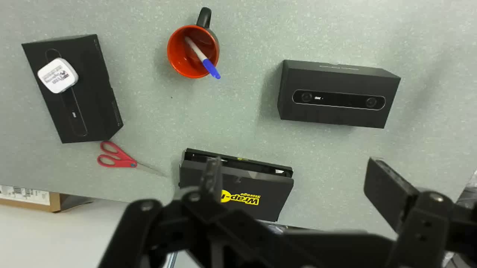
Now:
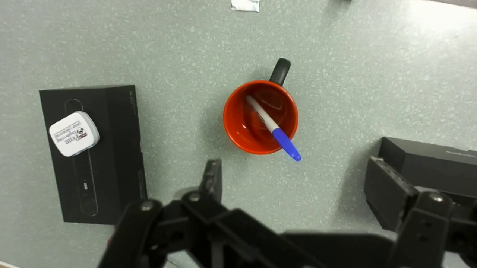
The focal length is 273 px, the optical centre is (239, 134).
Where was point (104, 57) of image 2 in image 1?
[66, 12]
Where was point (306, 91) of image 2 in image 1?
[228, 30]
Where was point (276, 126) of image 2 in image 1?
[205, 58]
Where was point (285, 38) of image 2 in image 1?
out of view
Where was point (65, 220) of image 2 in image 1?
[62, 141]
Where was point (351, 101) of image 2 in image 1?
[260, 35]
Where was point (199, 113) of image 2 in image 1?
[152, 53]
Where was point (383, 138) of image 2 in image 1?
[284, 61]
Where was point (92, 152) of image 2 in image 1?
[75, 89]
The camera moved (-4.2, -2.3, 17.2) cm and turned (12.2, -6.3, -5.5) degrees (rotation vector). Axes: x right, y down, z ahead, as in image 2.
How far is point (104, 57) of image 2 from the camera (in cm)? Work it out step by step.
Same point in image 1: (66, 12)
Lens distortion: small
Without the rotation = (66, 12) rotated by (-12.2, 6.3, 5.5) degrees = (124, 69)
Parallax in x = 124 − 104 = 20 px
Pixels from centre = 124 − 239 = -115 px
Depth = (focal length × move right − pixels from centre × move ahead) ÷ parallax = (273 × (-4.2) − (-115) × 17.2) ÷ 20 = (-1146.6 − (-1978)) ÷ 20 = 831.4 ÷ 20 = 41.6 cm
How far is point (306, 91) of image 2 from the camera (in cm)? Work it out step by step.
Same point in image 1: (228, 30)
Lens distortion: small
Without the rotation = (228, 30) rotated by (-12.2, 6.3, 5.5) degrees = (265, 93)
Parallax in x = 265 − 306 = -41 px
Pixels from centre = 265 − 239 = 26 px
Depth = (focal length × move right − pixels from centre × move ahead) ÷ parallax = (273 × (-4.2) − 26 × 17.2) ÷ (-41) = (-1146.6 − 447.2) ÷ (-41) = -1593.8 ÷ (-41) = 38.9 cm
